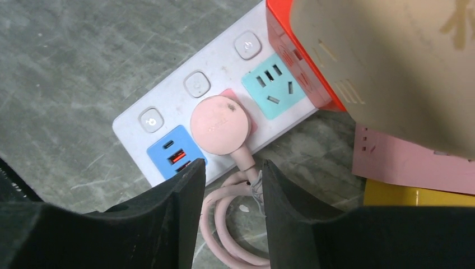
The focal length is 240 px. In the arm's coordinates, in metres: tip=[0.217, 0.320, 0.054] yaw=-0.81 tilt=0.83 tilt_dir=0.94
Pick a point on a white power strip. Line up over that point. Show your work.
White power strip: pixel (212, 73)
Where the gripper would land: (232, 163)
Offset right in the image ≈ -0.016 m
Offset up in the image ≈ 0.058 m
Image right, in the arm's axes = (cos(yaw), sin(yaw)) = (cos(-0.81), sin(-0.81)) = (0.689, -0.724)
Image up, in the arm's axes = (-sin(yaw), cos(yaw)) = (0.724, 0.689)
Move = offset right × image right + offset up × image up = -0.016 × (0.689, -0.724) + 0.058 × (0.724, 0.689) = (0.031, 0.052) m
Goal = tip + move = (0.217, 0.320) + (0.031, 0.052) = (0.248, 0.372) m
Distance to move = √(0.031² + 0.052²) = 0.061 m
Already lined up (within 0.02 m)? 0.061 ≥ 0.02, so no
